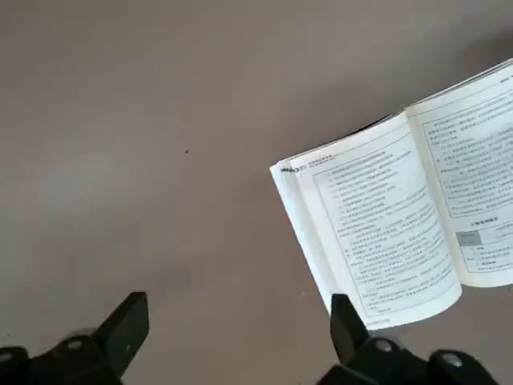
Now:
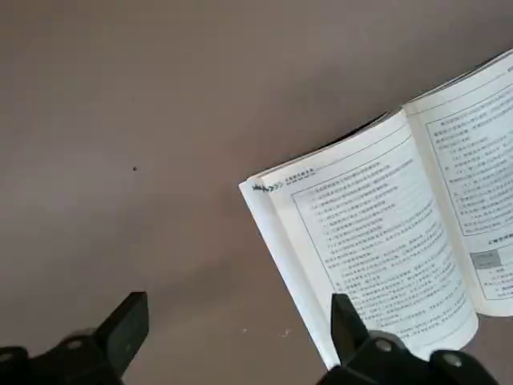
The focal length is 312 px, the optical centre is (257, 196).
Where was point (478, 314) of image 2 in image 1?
[461, 284]
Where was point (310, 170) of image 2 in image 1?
[329, 156]
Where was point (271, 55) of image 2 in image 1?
[301, 64]
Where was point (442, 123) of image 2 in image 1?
[435, 124]
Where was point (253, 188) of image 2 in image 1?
[281, 170]
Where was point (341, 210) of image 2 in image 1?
[352, 189]
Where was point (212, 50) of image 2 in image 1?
[255, 58]
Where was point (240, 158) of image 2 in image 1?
[272, 145]
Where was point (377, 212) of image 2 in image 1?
[381, 191]
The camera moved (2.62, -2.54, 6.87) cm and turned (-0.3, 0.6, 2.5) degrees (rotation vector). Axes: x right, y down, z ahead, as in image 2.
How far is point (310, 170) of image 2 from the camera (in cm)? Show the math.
Match in image 1: (329, 156)
Lens distortion: small
Corrected for the turn = (329, 156) rotated by (0.3, -0.6, -2.5) degrees = (324, 151)
Disparity in y = 151 - 170 = -19 px
Pixels from centre = 151 - 196 = -45 px
Depth = (focal length * move down - pixels from centre * move ahead) / disparity = (312 * (-2.54) - (-45) * 6.87) / (-19) = (-792.48 - (-309.15)) / (-19) = -483.33 / (-19) = 25.4 cm
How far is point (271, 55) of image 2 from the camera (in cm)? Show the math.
Match in image 1: (301, 64)
Lens distortion: small
Corrected for the turn = (301, 64) rotated by (0.3, -0.6, -2.5) degrees = (292, 61)
Disparity in x = 292 - 271 = 21 px
Pixels from centre = 292 - 257 = 35 px
Depth = (focal length * move right - pixels from centre * move ahead) / disparity = (312 * 2.62 - 35 * 6.87) / 21 = (817.44 - 240.45) / 21 = 576.99 / 21 = 27.5 cm
